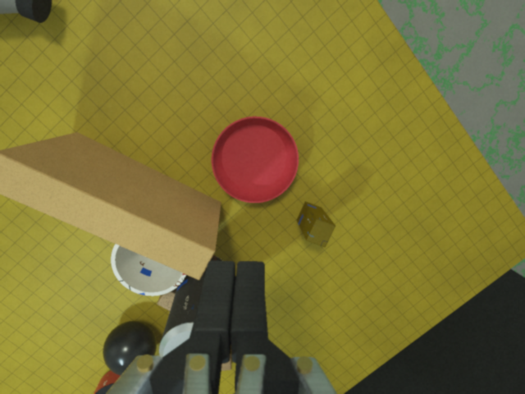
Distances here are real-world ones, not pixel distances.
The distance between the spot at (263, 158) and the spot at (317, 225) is 0.090 m.
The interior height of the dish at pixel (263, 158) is 0.019 m.
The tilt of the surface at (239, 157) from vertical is 90 degrees.
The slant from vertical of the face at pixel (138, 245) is 90 degrees.
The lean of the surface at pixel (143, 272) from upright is 9 degrees.
